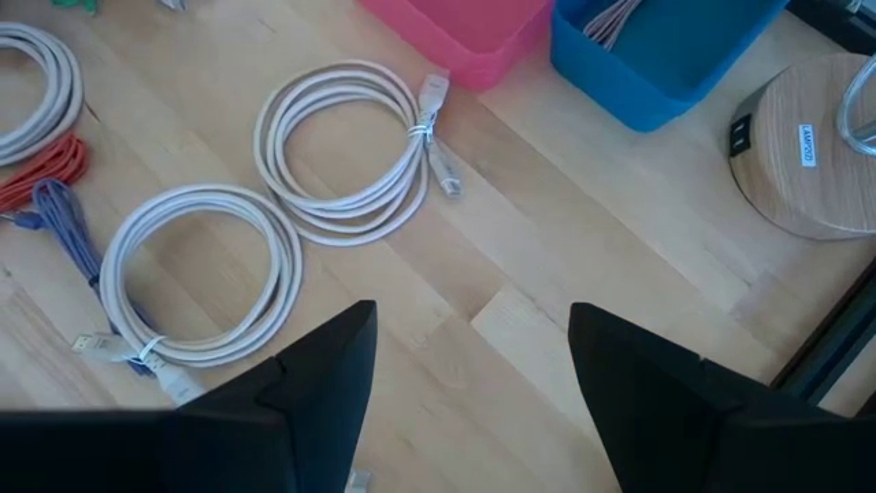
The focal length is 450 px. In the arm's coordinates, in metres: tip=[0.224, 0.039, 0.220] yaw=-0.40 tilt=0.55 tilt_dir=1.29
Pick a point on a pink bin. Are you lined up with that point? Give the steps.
Pink bin: pixel (472, 34)
Going straight down, the gripper lands at: (473, 324)
Gap right in the picture: about 0.003 m
Gap up in the picture: about 0.249 m
Picture right, in the arm's axes = (cos(yaw), sin(yaw)) = (cos(-0.40), sin(-0.40)) = (0.921, -0.389)
Picture up, in the arm's axes = (-sin(yaw), cos(yaw)) = (0.389, 0.921)
Move = gap right * picture right + gap up * picture up = 0.003 * (0.921, -0.389) + 0.249 * (0.389, 0.921) = (0.100, 0.228) m
Goal = tip + move = (0.224, 0.039) + (0.100, 0.228) = (0.324, 0.267) m
Length of the move = sqrt(0.100^2 + 0.228^2) = 0.249 m
Lined up (within 0.02 m)? 0.249 >= 0.02, so no
